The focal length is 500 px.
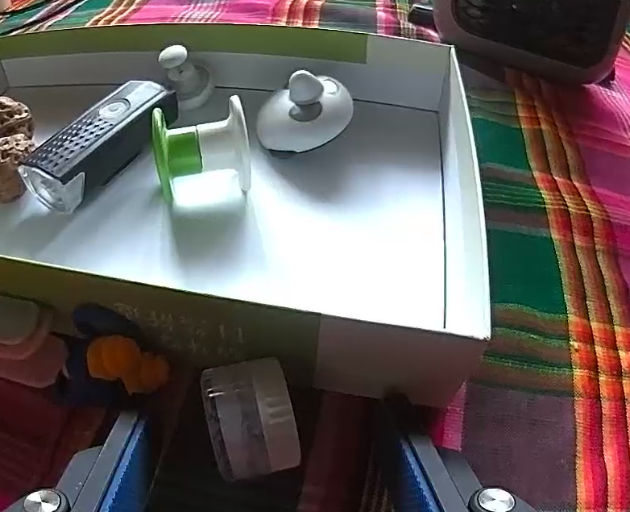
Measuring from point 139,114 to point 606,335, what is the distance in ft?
0.608

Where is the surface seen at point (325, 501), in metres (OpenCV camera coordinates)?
(0.004, 0.060, 0.111)

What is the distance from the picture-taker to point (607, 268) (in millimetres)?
165

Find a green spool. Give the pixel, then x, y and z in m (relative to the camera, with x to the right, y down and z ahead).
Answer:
(189, 148), at (-0.041, -0.036, 0.158)

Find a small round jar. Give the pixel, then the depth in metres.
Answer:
(253, 418), 0.099 metres

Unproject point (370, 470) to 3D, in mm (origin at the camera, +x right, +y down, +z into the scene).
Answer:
(15, 54, 117)

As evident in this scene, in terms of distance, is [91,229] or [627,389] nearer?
[627,389]

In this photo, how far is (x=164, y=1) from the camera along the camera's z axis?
12.49 inches

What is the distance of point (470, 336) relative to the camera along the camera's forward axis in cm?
10.0

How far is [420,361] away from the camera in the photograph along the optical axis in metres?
0.109

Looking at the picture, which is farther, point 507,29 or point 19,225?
point 507,29

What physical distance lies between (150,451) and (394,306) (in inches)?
3.18

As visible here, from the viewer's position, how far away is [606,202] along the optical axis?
190 millimetres

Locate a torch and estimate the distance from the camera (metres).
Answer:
[98, 143], 0.162 metres

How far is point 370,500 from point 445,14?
0.830 ft

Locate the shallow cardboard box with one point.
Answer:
(465, 192)

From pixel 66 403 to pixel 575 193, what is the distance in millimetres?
205

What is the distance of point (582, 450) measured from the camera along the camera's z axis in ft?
0.394

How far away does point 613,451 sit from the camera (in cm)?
11.9

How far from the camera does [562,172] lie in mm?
201
